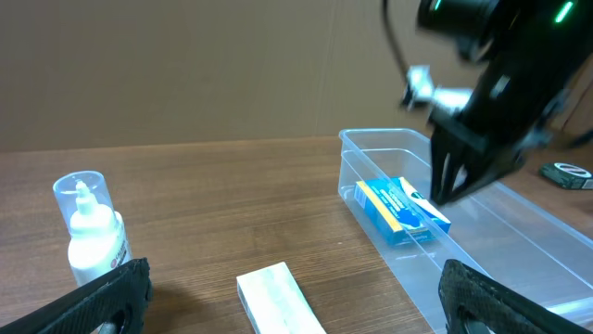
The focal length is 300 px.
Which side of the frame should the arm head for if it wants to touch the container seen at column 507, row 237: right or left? Right
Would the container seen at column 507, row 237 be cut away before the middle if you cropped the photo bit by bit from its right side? Yes
